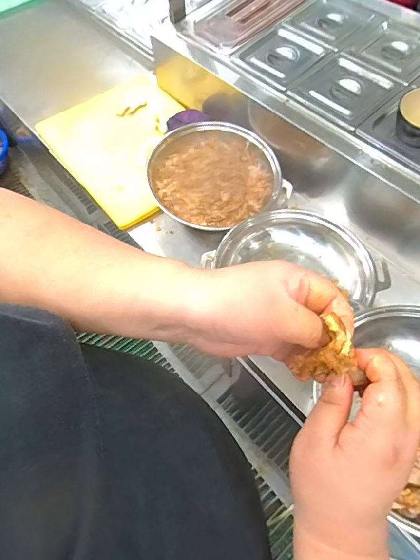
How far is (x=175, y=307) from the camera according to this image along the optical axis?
28.1 centimetres

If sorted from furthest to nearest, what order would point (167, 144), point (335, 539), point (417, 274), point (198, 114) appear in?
point (198, 114) → point (167, 144) → point (417, 274) → point (335, 539)

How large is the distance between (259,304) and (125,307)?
0.339ft

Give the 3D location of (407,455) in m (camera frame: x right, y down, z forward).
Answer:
(0.132, 0.118, 0.251)

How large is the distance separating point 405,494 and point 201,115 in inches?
35.12

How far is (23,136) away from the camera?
2.300 metres

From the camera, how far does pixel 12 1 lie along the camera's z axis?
5.080ft

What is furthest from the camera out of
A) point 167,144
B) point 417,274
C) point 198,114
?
point 198,114

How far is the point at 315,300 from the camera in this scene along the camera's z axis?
0.299 m

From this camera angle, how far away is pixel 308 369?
29.7 cm

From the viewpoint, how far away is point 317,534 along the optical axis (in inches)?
10.35

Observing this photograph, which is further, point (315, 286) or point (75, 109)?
point (75, 109)

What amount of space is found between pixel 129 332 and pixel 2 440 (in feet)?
0.498

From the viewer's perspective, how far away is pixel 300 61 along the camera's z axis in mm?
860

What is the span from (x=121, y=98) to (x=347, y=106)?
60.2 centimetres

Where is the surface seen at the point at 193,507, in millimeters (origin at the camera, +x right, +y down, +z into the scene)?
(-11, 155, 254)

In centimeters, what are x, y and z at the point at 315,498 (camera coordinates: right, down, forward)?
(7.3, 15.3, 26.1)

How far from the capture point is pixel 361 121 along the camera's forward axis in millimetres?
734

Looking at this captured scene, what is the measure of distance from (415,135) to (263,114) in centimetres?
37.8

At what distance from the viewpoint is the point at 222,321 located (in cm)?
27.2

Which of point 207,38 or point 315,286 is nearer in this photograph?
point 315,286

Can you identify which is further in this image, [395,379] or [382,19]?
[382,19]

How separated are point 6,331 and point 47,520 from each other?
96 millimetres
